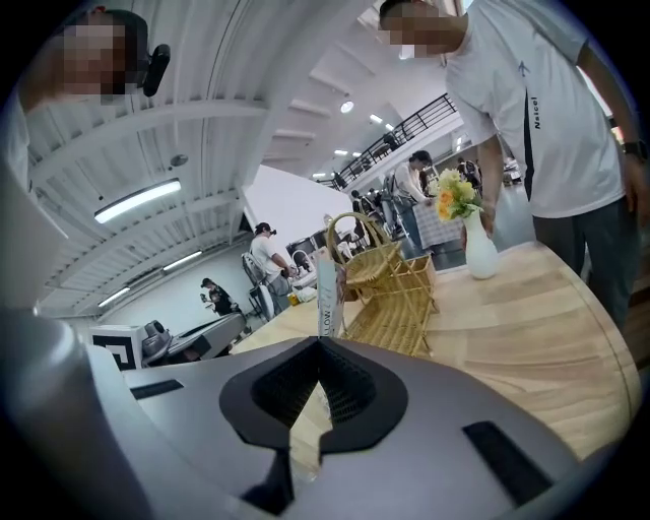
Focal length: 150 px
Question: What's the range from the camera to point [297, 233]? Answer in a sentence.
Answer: Point [297, 233] has a depth from the camera of 3.2 metres.

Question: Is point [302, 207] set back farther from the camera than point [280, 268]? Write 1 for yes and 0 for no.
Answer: 1

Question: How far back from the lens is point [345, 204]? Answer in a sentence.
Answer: The image puts point [345, 204] at a depth of 5.0 metres.

